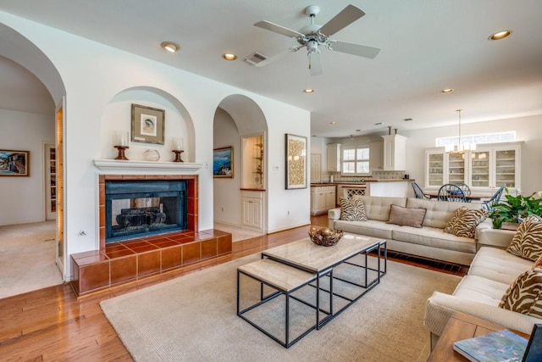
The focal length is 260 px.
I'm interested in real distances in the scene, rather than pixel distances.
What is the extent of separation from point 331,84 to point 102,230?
3.85 m

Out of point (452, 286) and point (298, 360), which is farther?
point (452, 286)

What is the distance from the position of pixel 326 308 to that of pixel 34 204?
7396 millimetres

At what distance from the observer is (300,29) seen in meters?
2.45

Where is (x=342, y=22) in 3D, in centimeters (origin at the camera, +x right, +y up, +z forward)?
(53, 117, 191)

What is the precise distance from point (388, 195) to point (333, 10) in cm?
516

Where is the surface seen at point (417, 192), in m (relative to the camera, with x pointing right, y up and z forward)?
(4.06, -0.30, 7.13)

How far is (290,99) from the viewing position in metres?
5.06

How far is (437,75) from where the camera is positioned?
3.82 meters

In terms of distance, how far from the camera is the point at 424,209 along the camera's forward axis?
3846 mm

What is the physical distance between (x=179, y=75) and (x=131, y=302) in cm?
289

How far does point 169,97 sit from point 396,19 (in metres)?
2.91

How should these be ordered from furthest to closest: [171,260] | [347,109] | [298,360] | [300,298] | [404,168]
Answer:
[404,168] → [347,109] → [171,260] → [300,298] → [298,360]

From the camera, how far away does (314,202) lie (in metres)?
7.60

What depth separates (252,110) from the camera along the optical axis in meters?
4.99

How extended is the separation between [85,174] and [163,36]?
174 centimetres

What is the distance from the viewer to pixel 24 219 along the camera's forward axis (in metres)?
6.13

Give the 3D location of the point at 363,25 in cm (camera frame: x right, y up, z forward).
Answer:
(91, 153, 254)

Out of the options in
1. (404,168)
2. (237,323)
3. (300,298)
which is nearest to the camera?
(237,323)

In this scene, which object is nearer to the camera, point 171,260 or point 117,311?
point 117,311

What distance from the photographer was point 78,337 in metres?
1.90

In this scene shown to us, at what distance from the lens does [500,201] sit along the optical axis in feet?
20.0

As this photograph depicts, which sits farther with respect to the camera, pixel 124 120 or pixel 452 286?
pixel 124 120
